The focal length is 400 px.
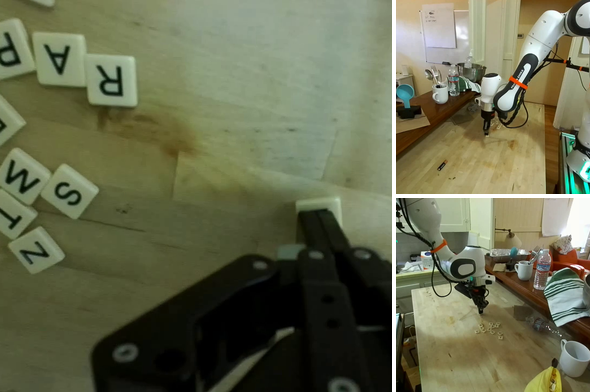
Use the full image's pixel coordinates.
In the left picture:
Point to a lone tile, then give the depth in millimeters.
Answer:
(324,203), 164 millimeters

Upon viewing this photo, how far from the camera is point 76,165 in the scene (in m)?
0.18

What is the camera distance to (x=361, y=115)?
0.15m

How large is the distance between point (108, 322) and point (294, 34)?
0.16 metres

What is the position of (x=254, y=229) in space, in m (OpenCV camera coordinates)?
(0.026, 0.015, 0.176)

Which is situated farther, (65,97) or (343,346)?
(65,97)

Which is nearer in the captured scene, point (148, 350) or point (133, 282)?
point (148, 350)

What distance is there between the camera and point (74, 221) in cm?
18.9

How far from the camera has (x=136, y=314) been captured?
0.672 feet

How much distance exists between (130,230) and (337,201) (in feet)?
0.30

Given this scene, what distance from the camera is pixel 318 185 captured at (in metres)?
0.16

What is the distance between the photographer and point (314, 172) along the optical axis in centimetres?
16.2

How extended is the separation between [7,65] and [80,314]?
12.0cm

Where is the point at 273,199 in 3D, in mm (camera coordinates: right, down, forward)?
(33, 1, 169)

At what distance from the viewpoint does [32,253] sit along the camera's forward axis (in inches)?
7.69

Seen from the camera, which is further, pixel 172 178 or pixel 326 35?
pixel 172 178

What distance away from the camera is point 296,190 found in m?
0.17

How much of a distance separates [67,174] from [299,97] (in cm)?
10.1
